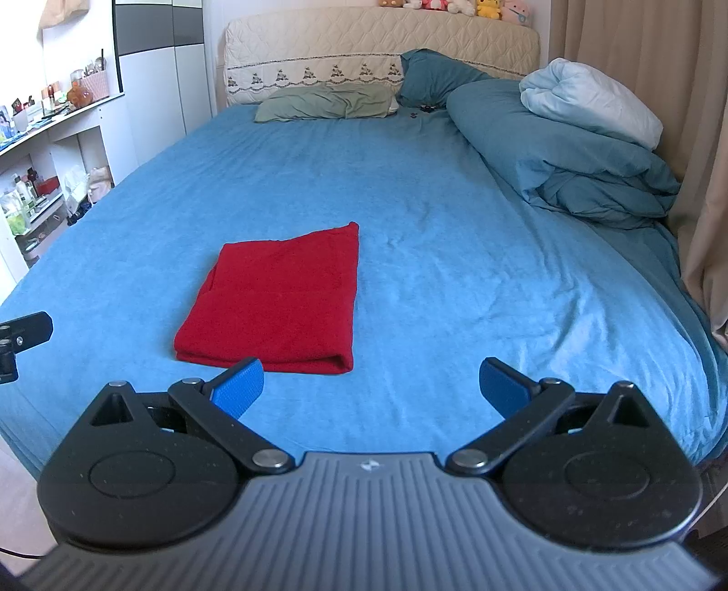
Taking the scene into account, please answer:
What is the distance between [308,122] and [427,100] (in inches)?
25.66

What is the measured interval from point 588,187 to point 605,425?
0.789 metres

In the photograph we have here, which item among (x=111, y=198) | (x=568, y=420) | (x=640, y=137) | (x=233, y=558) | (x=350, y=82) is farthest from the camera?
(x=350, y=82)

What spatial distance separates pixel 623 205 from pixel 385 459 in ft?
2.803

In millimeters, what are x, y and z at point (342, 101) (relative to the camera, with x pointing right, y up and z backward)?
(-134, 943, -1384)

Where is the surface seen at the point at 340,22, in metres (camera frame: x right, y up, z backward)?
(-0.162, 1.470, -1.316)

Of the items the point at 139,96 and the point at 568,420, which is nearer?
the point at 568,420

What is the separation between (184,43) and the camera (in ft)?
4.046

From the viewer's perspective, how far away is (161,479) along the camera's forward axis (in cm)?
4.8

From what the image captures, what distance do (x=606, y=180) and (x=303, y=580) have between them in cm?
89.2

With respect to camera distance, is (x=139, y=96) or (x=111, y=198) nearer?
(x=111, y=198)

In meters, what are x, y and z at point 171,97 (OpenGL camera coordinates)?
(-1.027, 1.060, -1.284)

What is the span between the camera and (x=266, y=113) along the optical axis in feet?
4.586

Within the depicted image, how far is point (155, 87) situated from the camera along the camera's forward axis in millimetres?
1181

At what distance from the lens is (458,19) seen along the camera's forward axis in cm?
133.6

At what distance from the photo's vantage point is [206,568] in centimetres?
3.3

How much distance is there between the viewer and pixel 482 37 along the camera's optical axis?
139.0 cm

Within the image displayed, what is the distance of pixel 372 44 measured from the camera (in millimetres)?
1406

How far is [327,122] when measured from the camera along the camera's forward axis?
53.13 inches

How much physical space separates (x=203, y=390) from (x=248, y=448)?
0.038m

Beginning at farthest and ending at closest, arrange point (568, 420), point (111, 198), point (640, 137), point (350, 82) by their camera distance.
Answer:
1. point (350, 82)
2. point (111, 198)
3. point (640, 137)
4. point (568, 420)

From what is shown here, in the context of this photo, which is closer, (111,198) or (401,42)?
(111,198)

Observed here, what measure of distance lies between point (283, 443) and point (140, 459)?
9.92 inches
